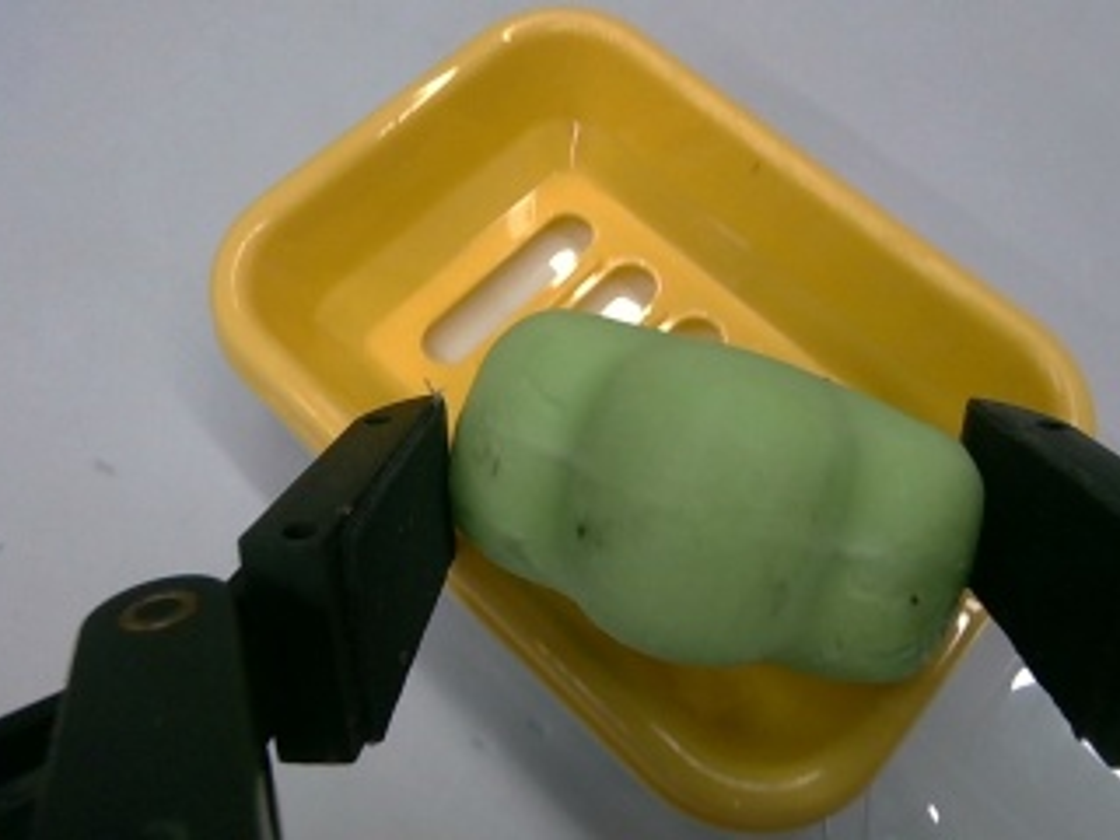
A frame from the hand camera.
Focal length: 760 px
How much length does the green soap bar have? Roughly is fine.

Around 6 centimetres.

